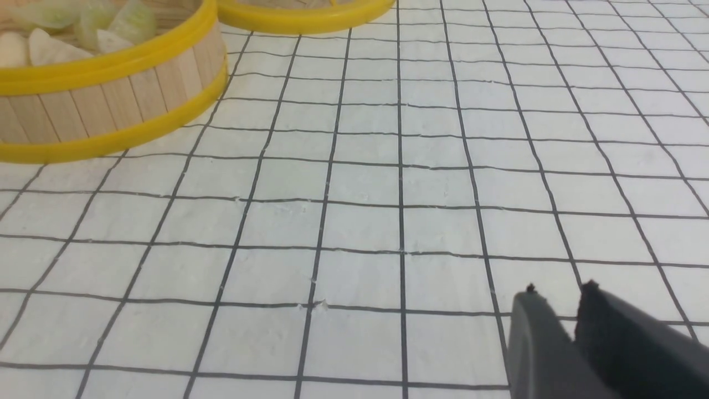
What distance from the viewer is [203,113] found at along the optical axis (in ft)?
1.280

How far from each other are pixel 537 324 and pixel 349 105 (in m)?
0.331

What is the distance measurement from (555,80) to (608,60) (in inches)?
2.80

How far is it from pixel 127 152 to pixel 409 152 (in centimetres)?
19.7

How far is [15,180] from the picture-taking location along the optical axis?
328 millimetres

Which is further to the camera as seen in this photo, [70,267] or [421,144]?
[421,144]

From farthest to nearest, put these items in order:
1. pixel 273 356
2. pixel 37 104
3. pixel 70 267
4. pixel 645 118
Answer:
pixel 645 118, pixel 37 104, pixel 70 267, pixel 273 356

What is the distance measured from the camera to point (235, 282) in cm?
27.0

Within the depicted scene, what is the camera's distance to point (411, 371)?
23.3 cm

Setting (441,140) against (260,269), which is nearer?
(260,269)

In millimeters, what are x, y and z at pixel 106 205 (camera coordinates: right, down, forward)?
(-160, -2, 312)

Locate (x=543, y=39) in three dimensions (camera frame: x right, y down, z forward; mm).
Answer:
(176, -168, 500)

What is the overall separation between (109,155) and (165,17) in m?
0.165

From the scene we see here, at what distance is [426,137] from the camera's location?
1.226 ft

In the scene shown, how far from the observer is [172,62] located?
0.348 meters

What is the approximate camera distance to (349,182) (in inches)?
13.11

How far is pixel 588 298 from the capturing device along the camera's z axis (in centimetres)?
10.4

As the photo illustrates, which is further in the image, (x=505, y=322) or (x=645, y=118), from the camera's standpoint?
(x=645, y=118)

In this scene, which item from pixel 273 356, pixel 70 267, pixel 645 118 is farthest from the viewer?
pixel 645 118

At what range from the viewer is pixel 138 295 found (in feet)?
0.864

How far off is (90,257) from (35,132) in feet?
0.358

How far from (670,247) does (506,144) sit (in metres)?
0.126

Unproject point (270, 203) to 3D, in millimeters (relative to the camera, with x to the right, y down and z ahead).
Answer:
(-60, -3, 317)
